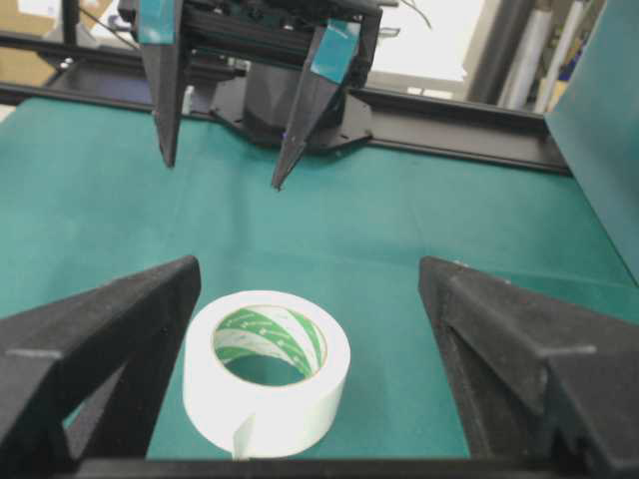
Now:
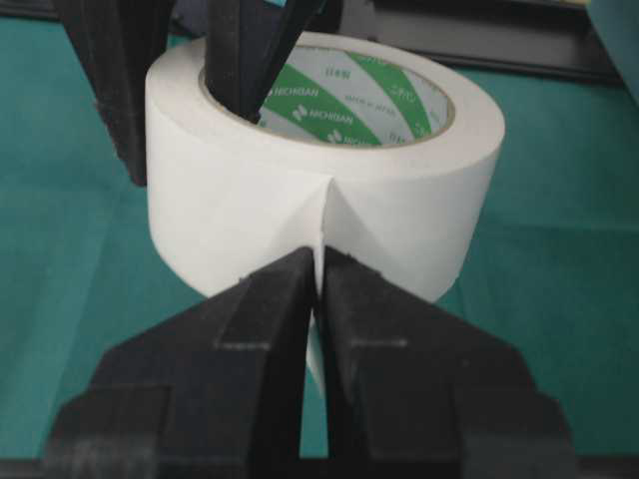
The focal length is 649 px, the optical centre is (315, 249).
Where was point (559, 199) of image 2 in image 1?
[518, 254]
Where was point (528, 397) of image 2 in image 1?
on the gripper
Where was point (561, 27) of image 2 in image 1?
[525, 131]
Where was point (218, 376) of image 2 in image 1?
on the gripper
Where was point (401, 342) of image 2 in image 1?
on the gripper
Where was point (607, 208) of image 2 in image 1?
[557, 262]
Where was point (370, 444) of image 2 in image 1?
on the gripper
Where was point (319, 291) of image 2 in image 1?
moved
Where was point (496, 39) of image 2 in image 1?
[470, 138]
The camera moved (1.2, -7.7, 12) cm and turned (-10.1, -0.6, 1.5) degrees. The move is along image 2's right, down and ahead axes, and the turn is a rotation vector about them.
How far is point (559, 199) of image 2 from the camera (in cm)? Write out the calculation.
Match in image 1: (518, 254)
Lens distortion: small
Corrected for the turn = (518, 254) rotated by (10.1, 0.6, -1.5) degrees = (527, 133)
Disparity in y = 133 − 199 = -66 px
Pixels from centre = 133 − 249 = -116 px
Depth = (focal length × move down − pixels from centre × move ahead) / disparity = (649 × (-7.7) − (-116) × 12) / (-66) = (-4997.3 − (-1392)) / (-66) = -3605.3 / (-66) = 54.6 cm
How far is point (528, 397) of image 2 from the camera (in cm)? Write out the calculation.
Match in image 1: it moves with the camera, so can't triangulate
Depth ≈ 7.7 cm
